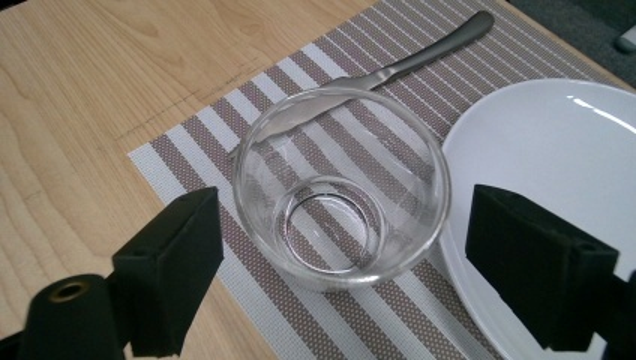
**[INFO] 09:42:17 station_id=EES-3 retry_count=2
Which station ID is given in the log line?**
The station ID is EES-3.

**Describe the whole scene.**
A clear glass stands on a brown and white striped placemat, between two black gripper fingers. A knife lies behind the glass and a white plate sits to the right. The placemat is on a light wooden table.

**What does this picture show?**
It shows a place setting with a clear glass, a knife and a white plate on a striped placemat, seen from a camera just behind a black gripper.

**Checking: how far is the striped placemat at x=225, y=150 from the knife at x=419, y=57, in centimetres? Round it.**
15

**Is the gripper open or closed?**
The gripper is open.

